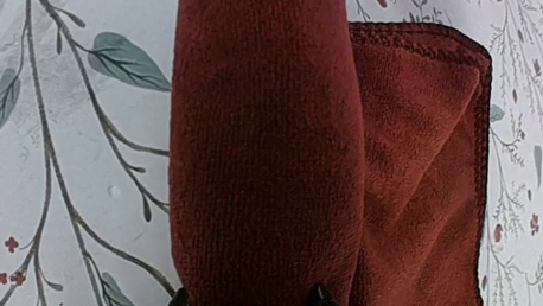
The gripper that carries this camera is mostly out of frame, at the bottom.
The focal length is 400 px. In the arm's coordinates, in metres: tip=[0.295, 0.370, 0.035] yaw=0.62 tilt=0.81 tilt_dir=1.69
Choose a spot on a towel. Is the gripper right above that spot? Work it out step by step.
Towel: pixel (330, 138)
Going straight down, the gripper lands at: (251, 300)
Offset right in the picture: about 0.008 m
Offset up in the picture: about 0.039 m
Picture right, in the arm's axes = (cos(yaw), sin(yaw)) = (cos(0.62), sin(0.62)) = (0.814, 0.581)
Picture up, in the arm's axes = (-sin(yaw), cos(yaw)) = (-0.581, 0.814)
Move = offset right * picture right + offset up * picture up = 0.008 * (0.814, 0.581) + 0.039 * (-0.581, 0.814) = (-0.016, 0.036) m
Goal = tip + move = (0.295, 0.370) + (-0.016, 0.036) = (0.279, 0.406) m
Distance to move = sqrt((-0.016)^2 + 0.036^2) = 0.039 m
Lined up (within 0.02 m)? 0.039 >= 0.02, so no
